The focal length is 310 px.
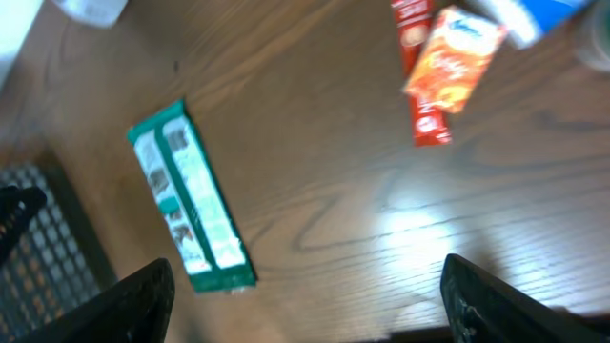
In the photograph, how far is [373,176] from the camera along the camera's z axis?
352 millimetres

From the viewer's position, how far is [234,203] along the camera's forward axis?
461 mm

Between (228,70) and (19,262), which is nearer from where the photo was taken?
(228,70)

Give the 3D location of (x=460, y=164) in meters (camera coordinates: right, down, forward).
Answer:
(0.158, -0.006, 0.307)

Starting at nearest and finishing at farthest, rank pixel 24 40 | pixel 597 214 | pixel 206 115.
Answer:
pixel 597 214
pixel 206 115
pixel 24 40

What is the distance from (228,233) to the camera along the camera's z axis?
1.542 ft

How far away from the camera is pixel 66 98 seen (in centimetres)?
60.0

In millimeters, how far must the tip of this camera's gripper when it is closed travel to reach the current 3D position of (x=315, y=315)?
391

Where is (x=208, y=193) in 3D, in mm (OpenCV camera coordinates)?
(-142, 36, 467)

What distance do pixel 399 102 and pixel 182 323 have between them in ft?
1.91

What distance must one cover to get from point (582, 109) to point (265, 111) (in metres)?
0.32

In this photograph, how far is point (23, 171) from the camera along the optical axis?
60.6cm

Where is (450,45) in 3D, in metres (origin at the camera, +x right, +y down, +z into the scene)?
(0.121, -0.102, 0.251)

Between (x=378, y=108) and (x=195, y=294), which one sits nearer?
(x=378, y=108)

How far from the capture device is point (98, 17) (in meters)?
0.46

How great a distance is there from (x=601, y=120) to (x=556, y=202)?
76 millimetres

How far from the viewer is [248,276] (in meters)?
0.48

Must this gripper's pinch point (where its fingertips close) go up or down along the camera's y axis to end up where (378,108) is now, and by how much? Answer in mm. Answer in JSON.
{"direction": "up", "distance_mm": 101}

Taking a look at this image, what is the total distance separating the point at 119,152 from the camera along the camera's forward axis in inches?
22.19

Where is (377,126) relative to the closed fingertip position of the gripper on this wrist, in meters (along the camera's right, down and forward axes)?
(0.082, -0.082, 0.241)

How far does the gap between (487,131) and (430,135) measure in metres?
0.05

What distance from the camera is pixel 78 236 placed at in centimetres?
64.4

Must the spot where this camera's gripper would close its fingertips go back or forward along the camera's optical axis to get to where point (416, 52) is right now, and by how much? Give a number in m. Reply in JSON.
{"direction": "forward", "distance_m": 0.196}

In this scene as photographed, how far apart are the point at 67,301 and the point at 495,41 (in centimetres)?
79.0

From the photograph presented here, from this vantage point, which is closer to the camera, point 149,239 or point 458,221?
point 458,221

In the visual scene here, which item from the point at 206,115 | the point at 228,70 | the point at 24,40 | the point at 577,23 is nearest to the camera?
the point at 577,23

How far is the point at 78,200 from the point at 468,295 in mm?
799
